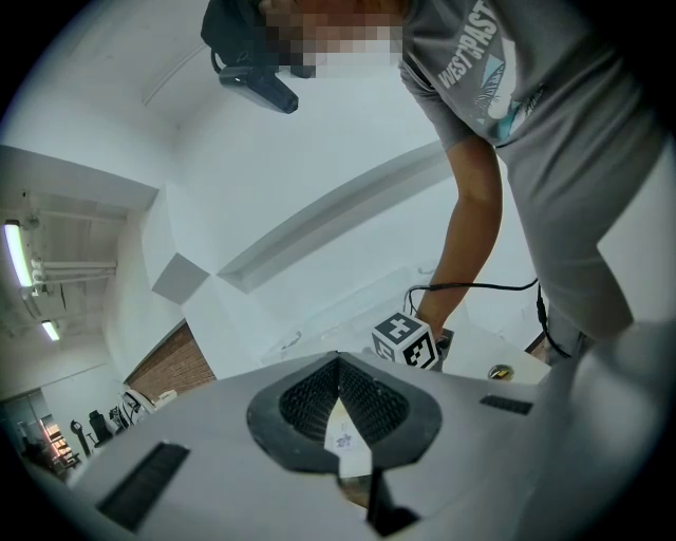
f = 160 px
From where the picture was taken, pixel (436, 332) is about 24.3 centimetres away.
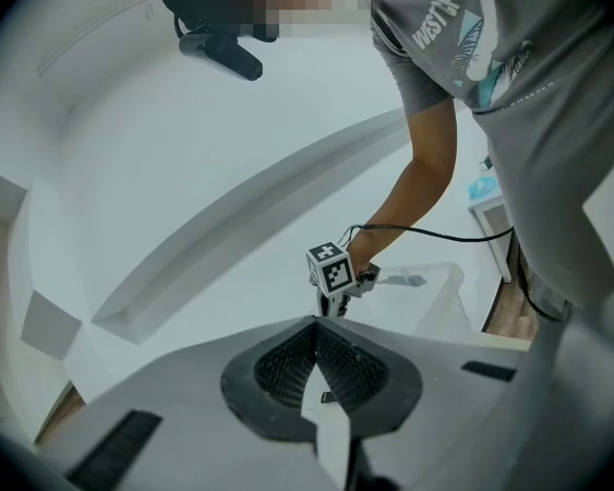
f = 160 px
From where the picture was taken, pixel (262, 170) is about 43.2 centimetres away.
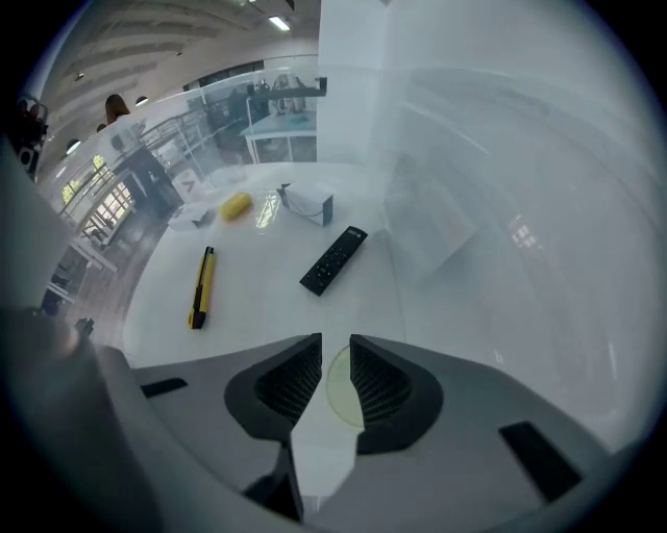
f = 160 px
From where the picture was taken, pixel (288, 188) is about 28.5 centimetres away.
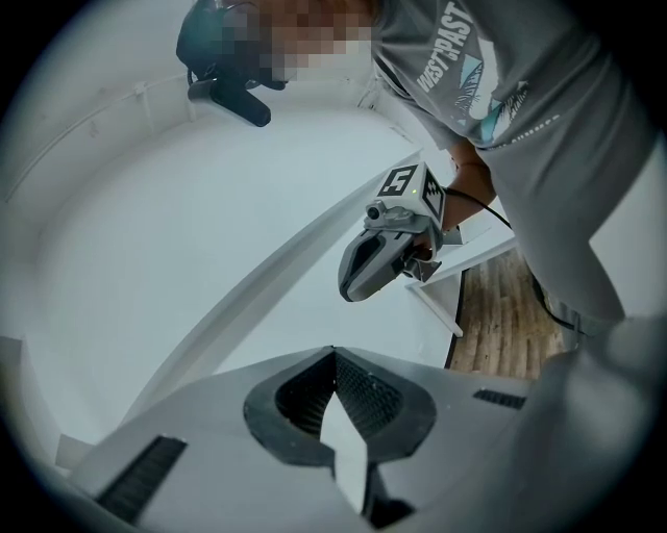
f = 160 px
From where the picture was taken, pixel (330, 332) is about 75.4 centimetres away.
